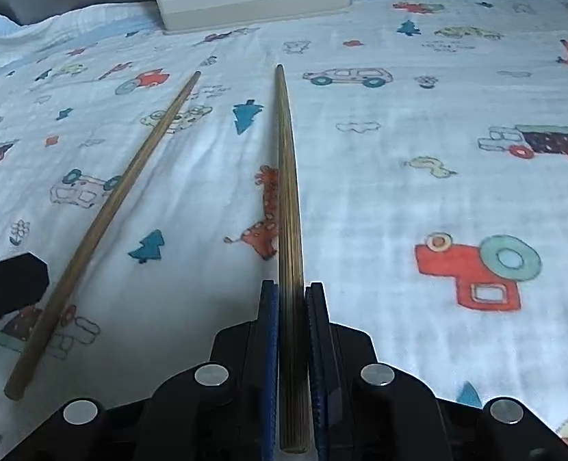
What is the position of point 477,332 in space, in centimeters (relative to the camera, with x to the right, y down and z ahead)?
(6.1, 3.3, 12.1)

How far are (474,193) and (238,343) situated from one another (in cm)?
11.9

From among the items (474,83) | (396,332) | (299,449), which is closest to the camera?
(299,449)

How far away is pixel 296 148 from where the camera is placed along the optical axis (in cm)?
20.4

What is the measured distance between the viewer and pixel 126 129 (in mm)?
252

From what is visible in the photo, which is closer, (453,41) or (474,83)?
(474,83)

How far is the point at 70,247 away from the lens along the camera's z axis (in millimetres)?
183

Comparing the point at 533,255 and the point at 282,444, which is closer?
the point at 282,444

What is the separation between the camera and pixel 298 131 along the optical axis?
0.703 ft

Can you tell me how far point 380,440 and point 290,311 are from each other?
0.059m

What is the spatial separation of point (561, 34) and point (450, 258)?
9.76 inches

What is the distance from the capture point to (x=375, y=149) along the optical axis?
0.634 ft

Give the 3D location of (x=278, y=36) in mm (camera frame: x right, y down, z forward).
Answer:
(-4, -155, 314)

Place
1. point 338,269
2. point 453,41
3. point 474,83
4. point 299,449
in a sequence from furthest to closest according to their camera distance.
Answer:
1. point 453,41
2. point 474,83
3. point 338,269
4. point 299,449

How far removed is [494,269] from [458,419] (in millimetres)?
78

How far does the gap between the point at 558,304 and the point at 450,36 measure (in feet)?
0.744

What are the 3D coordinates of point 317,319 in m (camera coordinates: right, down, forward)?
(0.008, 0.022, 0.104)

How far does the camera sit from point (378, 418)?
0.248 ft

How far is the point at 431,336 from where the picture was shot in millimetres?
125

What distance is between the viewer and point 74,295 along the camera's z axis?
6.34 inches

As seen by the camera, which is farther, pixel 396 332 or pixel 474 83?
pixel 474 83

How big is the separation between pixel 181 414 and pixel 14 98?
1.376 ft

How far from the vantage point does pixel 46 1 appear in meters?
0.460
